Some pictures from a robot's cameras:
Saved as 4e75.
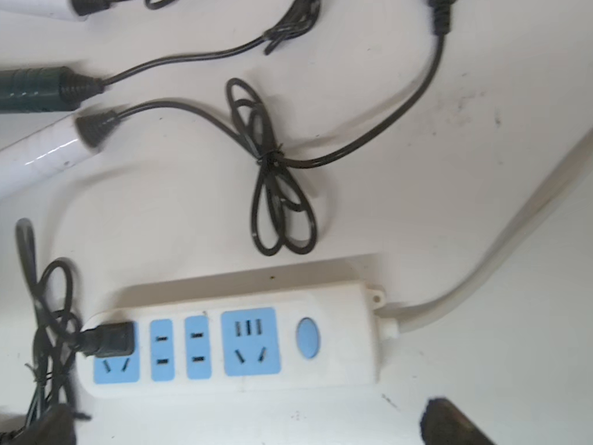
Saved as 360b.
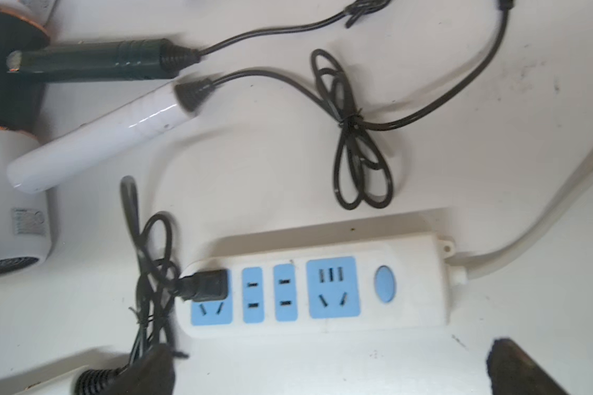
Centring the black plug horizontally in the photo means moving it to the right.
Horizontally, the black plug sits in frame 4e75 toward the left.
